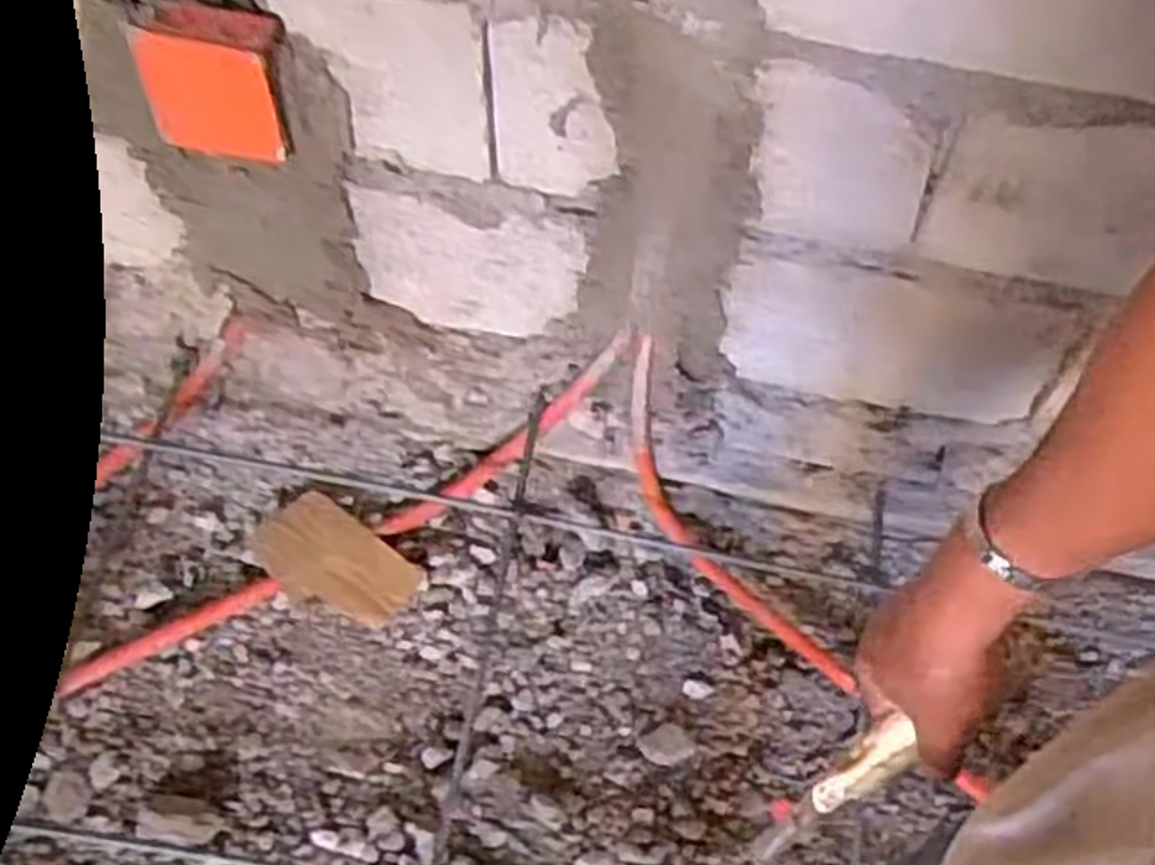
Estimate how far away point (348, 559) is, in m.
1.239
